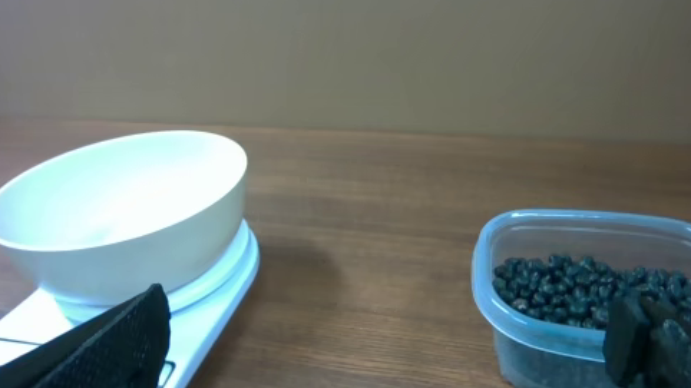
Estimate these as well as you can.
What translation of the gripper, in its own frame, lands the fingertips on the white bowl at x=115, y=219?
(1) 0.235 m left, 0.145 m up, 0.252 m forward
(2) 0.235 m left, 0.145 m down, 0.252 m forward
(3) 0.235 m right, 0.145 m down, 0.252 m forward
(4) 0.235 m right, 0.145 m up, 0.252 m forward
(2)
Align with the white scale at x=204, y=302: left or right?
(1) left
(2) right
(1)
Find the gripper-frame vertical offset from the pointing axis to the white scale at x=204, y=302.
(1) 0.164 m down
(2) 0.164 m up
(1)
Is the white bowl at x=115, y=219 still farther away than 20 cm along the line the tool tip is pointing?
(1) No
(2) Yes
(2)
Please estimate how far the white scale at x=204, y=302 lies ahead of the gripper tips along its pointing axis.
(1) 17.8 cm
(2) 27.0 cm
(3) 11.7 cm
(1)
